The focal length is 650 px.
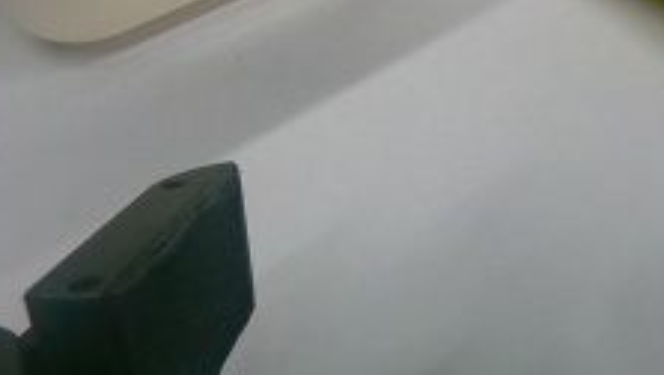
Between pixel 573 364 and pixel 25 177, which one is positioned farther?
pixel 25 177

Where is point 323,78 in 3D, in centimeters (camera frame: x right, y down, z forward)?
(-0.2, -3.0, 18.5)

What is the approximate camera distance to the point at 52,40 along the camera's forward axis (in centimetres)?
21.4

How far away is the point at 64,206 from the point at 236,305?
0.084 m

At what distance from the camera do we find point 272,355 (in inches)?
5.18

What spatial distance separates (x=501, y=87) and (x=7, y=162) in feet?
0.421

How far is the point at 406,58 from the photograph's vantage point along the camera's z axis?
18.6 cm

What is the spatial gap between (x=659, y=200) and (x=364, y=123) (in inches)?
3.00

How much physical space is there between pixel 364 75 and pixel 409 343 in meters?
0.084

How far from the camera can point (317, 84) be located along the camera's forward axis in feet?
0.602

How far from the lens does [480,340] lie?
0.411 feet

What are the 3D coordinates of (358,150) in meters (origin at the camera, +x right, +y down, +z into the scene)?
(0.007, -0.009, 0.165)

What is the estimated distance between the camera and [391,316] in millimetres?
132

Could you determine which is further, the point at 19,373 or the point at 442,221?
the point at 442,221

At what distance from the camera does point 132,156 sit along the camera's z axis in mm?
175

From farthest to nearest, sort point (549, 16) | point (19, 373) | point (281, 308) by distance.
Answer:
point (549, 16)
point (281, 308)
point (19, 373)

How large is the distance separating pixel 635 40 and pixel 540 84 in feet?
0.114

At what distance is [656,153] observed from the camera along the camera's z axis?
149 millimetres

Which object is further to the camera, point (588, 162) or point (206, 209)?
point (588, 162)

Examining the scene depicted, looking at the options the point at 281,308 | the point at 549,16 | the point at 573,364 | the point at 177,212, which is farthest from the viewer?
the point at 549,16

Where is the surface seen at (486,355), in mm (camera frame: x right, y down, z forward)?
(30, 33, 123)

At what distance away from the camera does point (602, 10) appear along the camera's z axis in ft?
0.616

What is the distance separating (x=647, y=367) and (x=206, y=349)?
0.082m
